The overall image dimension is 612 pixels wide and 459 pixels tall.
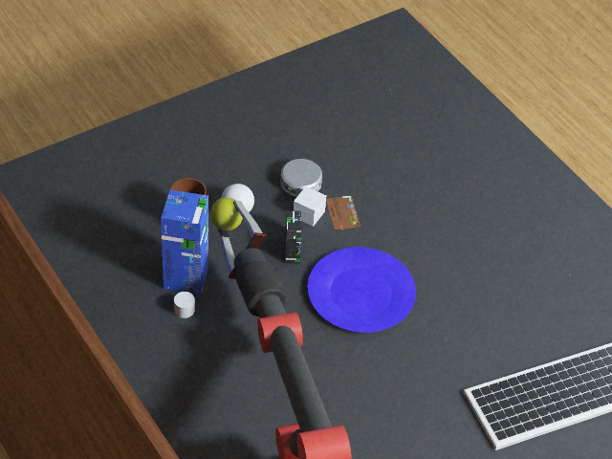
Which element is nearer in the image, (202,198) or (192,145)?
(202,198)

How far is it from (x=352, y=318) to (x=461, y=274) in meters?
0.252

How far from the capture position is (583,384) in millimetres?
2455

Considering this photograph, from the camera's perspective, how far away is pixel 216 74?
3.965m

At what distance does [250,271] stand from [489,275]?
50.5 centimetres

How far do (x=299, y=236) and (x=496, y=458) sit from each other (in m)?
0.566

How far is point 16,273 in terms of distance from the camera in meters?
2.196

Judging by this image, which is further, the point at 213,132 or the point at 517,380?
the point at 213,132

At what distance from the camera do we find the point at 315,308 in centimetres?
254.0

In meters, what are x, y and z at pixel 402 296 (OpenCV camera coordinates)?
(0.185, 0.130, 2.575)

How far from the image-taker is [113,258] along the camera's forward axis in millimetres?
2611

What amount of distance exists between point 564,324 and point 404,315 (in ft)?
1.017

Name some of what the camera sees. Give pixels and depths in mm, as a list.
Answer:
- box (293, 236): 2575 mm
- keyboard (544, 397): 2432 mm

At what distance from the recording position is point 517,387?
96.16 inches

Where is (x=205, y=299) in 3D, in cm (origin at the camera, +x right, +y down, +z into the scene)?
(-19.3, 13.4, 255.7)

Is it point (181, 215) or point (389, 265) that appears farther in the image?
point (389, 265)

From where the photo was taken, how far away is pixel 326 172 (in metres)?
2.795

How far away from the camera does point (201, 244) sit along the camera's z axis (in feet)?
8.075
